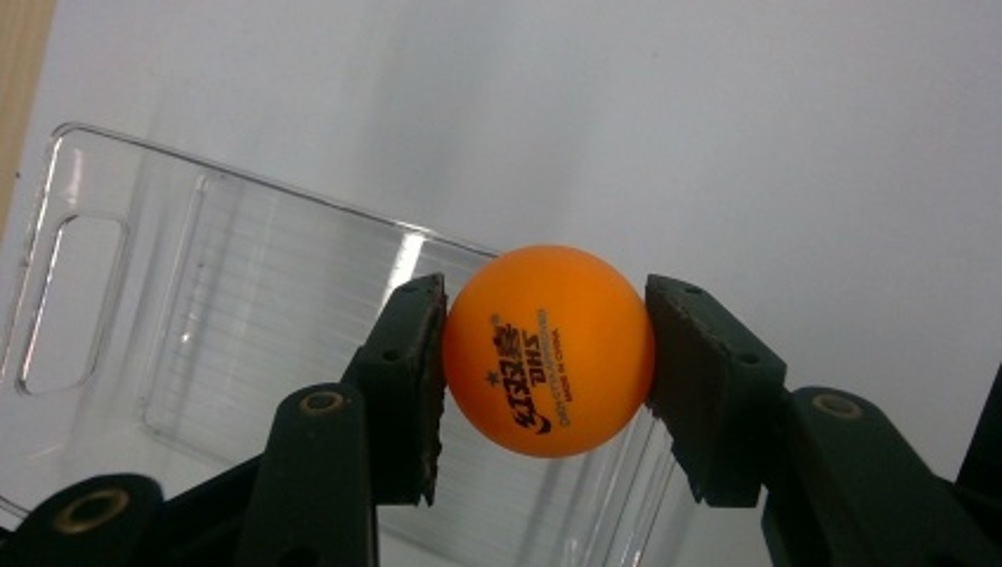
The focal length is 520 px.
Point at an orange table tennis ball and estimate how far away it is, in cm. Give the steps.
Position in the image: (547, 339)
Endpoints: (474, 277), (623, 425)
Apparent span = sqrt((623 - 474)^2 + (425 - 277)^2) = 210 px
True span ≈ 3.3 cm
Depth = focal length * true span / apparent span = 520 * 3.3 / 210 = 8.2 cm
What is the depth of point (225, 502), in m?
0.061
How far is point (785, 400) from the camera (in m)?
0.066
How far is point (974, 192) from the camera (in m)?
0.212
